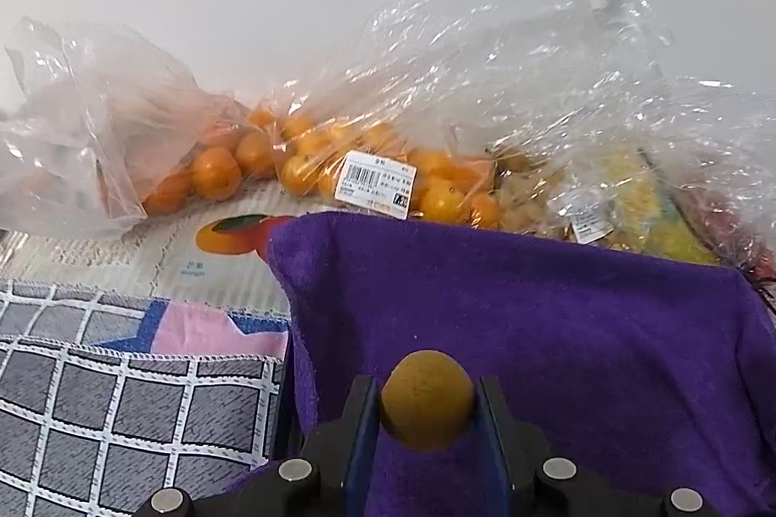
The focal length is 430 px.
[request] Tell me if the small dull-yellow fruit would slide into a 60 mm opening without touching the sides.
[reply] Yes
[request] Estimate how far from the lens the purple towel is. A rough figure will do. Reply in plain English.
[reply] 260 mm from the camera.
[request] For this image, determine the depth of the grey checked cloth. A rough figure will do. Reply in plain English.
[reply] Depth: 162 mm.
